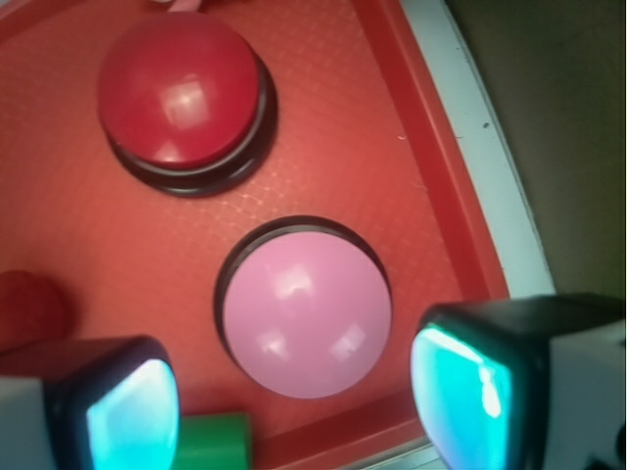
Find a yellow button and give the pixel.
no yellow button visible
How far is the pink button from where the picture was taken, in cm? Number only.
13.3
